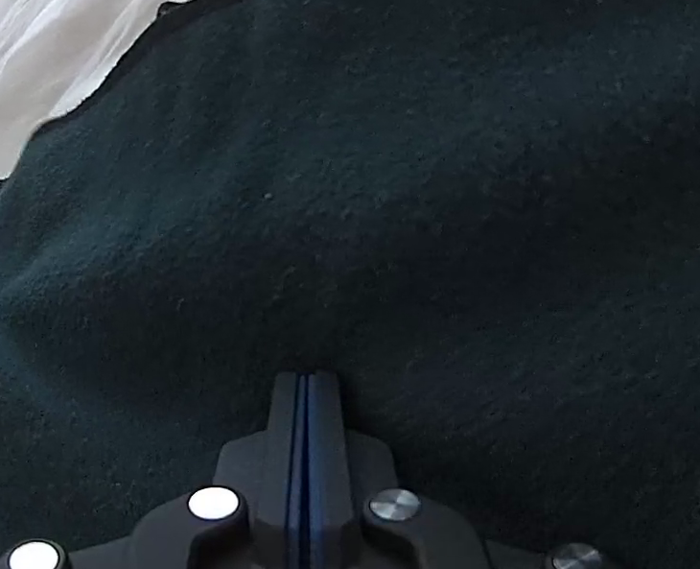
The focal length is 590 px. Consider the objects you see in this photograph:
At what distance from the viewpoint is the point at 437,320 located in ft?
0.355

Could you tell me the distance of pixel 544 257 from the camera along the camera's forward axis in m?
0.101

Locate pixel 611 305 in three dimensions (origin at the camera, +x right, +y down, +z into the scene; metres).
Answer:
(0.044, 0.004, 0.093)

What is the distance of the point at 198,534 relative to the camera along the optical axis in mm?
72

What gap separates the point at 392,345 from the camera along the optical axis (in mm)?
111

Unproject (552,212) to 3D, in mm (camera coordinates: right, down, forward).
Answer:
(36, -12, 100)

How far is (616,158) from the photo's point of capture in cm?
9.5

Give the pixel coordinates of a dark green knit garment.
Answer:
(552, 169)

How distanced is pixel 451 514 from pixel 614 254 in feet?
0.168

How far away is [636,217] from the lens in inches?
3.68

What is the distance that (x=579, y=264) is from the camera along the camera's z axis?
0.098 metres

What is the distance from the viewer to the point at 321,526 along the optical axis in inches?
3.01

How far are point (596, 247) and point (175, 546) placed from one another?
8.1cm
